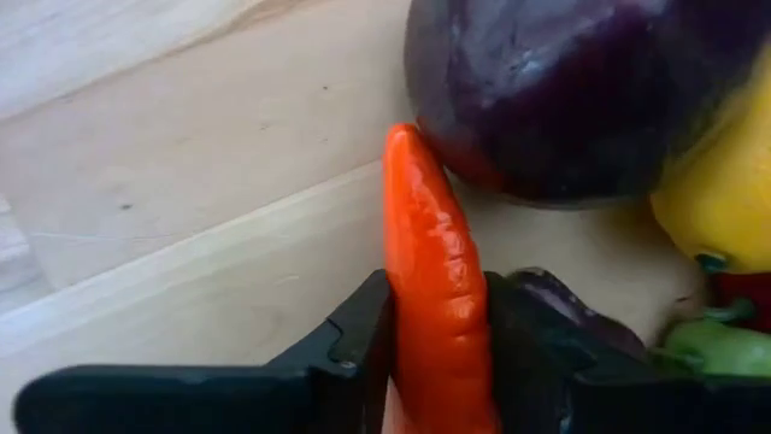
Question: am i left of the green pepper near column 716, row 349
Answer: yes

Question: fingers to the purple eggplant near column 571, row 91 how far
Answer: 62 mm

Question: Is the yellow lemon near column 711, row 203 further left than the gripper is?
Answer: no

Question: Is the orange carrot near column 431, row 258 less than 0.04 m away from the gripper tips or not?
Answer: yes

